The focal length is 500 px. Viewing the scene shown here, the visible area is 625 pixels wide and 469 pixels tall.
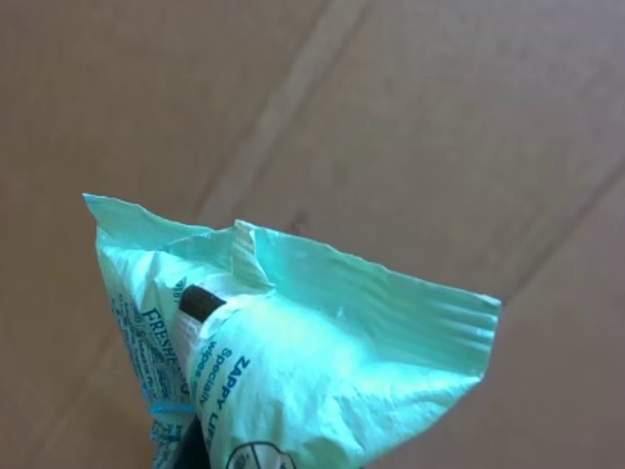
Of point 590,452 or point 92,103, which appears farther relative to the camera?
point 92,103

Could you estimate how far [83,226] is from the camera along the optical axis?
0.859 ft

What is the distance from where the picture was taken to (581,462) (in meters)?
0.24

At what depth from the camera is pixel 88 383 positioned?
0.877 feet

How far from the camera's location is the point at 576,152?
0.747ft

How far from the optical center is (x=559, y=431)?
23.7cm

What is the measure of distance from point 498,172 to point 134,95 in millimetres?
183

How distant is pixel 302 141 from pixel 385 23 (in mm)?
65

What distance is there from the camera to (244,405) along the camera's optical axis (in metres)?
0.06

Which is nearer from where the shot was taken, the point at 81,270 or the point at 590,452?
the point at 590,452

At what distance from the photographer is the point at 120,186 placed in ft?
0.84

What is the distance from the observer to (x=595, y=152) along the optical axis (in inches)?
8.92

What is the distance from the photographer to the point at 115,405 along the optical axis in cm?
26.6

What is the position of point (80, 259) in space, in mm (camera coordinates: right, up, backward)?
(-129, -14, -263)

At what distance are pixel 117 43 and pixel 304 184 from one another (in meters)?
0.12

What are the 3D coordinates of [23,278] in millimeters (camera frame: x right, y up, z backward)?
(-166, -25, -269)

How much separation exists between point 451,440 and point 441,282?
7.7 cm

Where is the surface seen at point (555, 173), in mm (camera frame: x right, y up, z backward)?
(106, 26, -229)

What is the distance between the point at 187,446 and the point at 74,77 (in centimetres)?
24.5

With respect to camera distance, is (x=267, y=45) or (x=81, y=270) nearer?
(x=267, y=45)

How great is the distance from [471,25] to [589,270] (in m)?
0.12
